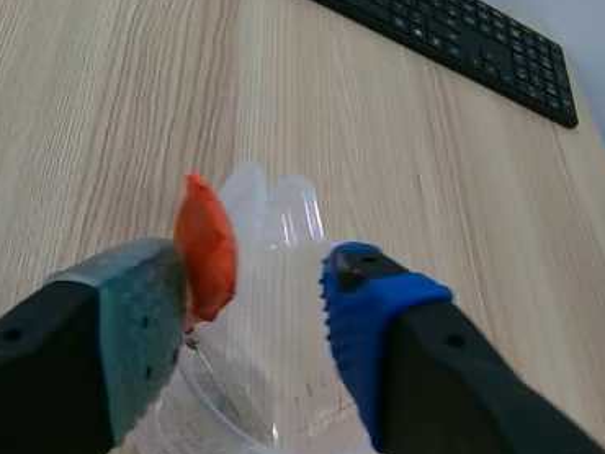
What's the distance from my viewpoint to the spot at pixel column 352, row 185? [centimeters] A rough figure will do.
41 centimeters
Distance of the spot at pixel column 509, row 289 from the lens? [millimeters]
430 millimeters
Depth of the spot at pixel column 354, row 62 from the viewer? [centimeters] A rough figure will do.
49 centimeters
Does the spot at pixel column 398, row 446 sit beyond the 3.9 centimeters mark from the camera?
Yes
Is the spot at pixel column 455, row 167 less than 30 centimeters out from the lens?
No
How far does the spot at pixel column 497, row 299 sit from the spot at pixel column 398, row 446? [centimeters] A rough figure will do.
34 centimeters
